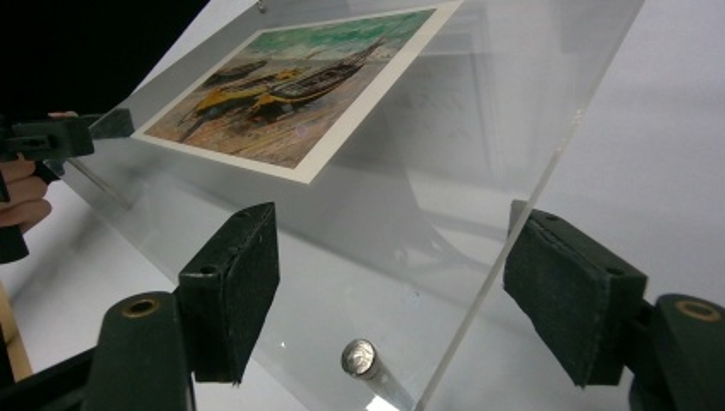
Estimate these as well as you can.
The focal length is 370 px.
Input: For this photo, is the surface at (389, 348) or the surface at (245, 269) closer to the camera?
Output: The surface at (245, 269)
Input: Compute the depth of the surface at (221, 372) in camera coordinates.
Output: 2.8 inches
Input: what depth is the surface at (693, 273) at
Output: 4.2 inches
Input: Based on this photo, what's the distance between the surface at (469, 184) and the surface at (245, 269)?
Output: 4.5 inches
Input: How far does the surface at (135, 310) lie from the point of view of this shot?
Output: 2.6 inches
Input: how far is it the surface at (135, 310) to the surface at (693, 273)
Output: 5.6 inches
